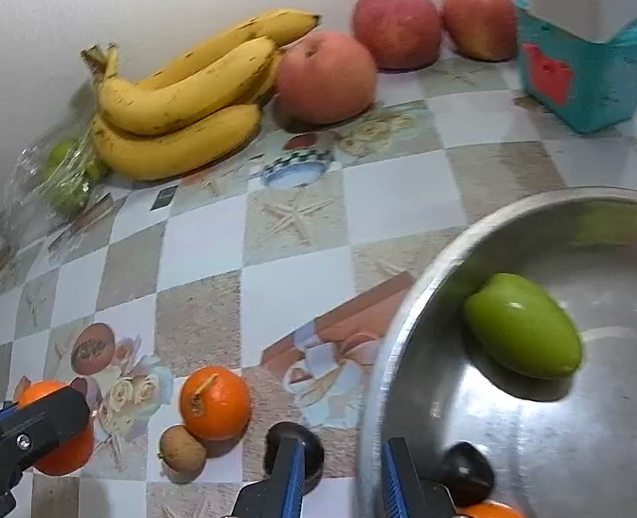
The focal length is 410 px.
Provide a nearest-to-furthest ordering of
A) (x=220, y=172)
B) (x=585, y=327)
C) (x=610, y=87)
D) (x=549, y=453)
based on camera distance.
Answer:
1. (x=549, y=453)
2. (x=585, y=327)
3. (x=610, y=87)
4. (x=220, y=172)

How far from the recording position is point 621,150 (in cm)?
21.0

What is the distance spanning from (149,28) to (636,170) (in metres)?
0.44

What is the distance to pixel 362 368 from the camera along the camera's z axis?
19.0 cm

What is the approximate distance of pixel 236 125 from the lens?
295 mm

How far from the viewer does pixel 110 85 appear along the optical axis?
30.7 cm

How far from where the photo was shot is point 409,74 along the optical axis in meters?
0.31

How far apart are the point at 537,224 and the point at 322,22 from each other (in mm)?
294

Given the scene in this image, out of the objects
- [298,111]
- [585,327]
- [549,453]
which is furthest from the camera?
[298,111]

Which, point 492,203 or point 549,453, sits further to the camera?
point 492,203

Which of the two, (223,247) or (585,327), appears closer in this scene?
(585,327)

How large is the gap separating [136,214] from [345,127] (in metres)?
0.18

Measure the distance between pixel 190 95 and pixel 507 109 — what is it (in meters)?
0.23

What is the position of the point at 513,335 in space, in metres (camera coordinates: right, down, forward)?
(0.078, 0.028, 0.148)

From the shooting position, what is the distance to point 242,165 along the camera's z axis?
30.2 centimetres

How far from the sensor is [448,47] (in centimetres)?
32.1

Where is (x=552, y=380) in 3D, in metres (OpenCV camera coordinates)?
(0.107, 0.051, 0.157)

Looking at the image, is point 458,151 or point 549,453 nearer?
point 549,453

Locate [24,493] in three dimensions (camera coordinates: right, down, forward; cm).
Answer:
(-24.3, 16.8, 22.2)

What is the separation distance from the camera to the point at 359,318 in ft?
0.67

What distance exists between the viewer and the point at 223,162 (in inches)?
12.44

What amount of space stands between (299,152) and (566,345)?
0.704 feet

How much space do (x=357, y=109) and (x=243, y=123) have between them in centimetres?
8.5
